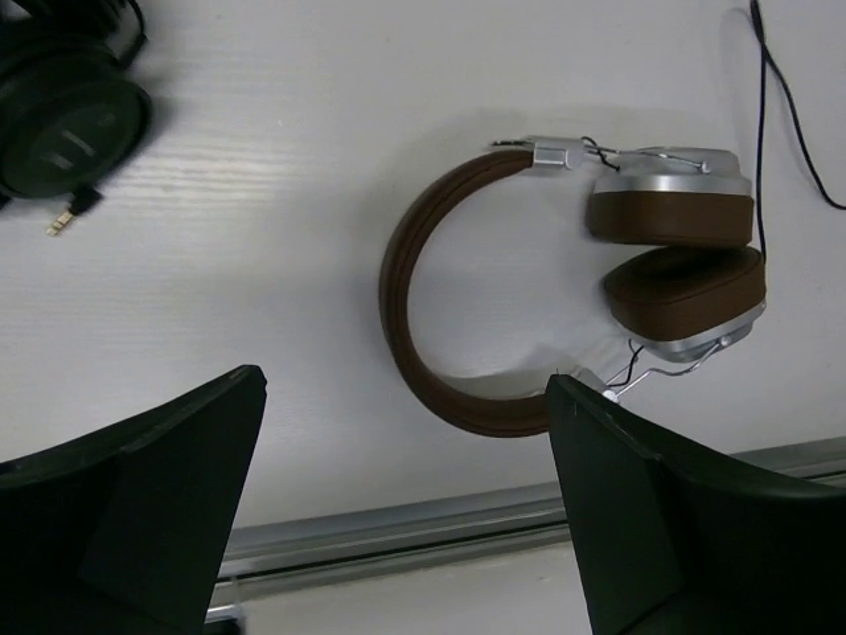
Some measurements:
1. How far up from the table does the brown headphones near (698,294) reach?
about 72 mm
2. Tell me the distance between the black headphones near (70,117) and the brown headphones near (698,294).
about 278 mm
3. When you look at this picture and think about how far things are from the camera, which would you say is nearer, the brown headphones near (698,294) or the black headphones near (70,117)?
the black headphones
